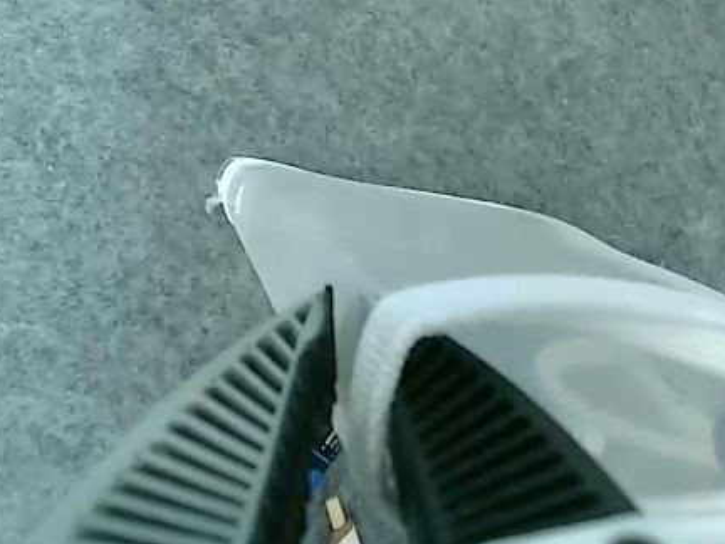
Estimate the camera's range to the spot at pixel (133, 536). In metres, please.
around 0.087 metres
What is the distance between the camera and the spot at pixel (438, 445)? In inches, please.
around 4.0 inches
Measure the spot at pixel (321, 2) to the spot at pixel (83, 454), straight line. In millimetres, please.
around 202 millimetres
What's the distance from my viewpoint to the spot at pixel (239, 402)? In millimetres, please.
around 109 millimetres
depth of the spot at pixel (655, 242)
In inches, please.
around 13.5 inches
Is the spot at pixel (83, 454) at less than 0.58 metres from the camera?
yes
